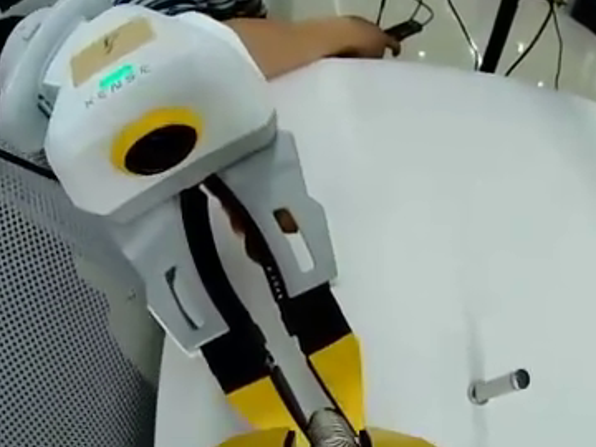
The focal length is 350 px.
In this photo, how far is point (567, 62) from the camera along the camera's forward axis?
1.95 meters

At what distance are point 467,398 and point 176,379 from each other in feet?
0.65

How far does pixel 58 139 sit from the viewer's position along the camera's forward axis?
0.237ft

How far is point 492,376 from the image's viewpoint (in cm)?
19.4

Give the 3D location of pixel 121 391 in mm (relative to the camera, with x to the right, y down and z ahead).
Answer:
(-128, 113, 205)

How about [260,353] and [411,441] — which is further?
[260,353]

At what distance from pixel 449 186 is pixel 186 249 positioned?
0.24 m

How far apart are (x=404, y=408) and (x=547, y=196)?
0.821ft

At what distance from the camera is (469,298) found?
0.752ft

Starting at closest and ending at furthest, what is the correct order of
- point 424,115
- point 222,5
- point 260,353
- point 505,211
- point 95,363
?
point 260,353
point 95,363
point 505,211
point 424,115
point 222,5

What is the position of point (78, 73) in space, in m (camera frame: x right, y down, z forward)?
(-0.058, -0.042, 0.074)

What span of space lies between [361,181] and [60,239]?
0.24 meters

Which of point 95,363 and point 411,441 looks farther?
point 95,363

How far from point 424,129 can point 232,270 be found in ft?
0.77

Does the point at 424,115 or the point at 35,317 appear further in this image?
the point at 424,115

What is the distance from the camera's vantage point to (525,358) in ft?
0.65

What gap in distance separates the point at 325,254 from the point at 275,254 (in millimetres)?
19

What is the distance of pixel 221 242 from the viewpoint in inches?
10.67

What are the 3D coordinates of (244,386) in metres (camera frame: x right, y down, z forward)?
(-0.022, 0.064, 0.128)

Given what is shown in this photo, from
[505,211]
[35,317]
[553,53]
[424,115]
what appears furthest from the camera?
[553,53]

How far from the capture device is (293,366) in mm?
211

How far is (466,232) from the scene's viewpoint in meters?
0.26

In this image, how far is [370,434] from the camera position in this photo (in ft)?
0.31
